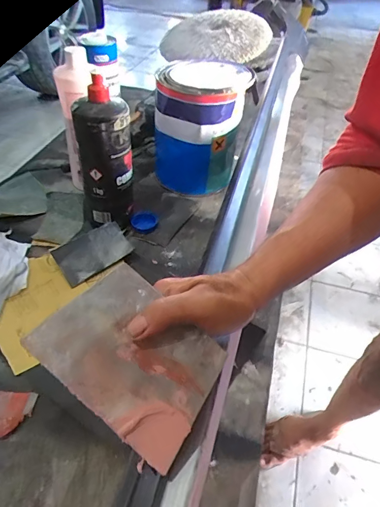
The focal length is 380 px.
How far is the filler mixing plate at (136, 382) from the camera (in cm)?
28.9
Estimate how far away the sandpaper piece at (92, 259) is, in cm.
58.5
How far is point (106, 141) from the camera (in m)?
0.560
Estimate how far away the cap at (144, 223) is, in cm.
65.6
